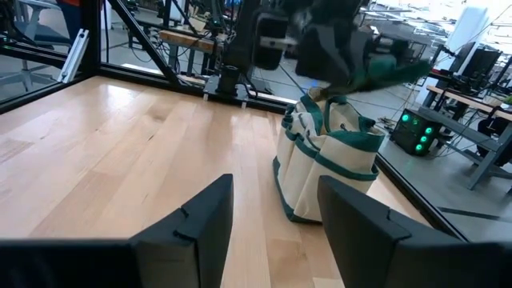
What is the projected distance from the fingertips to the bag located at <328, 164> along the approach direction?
Around 7.0in forward.
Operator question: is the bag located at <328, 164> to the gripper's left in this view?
nope
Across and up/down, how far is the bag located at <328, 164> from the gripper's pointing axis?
Shift 2.9in right and 2.8in down.
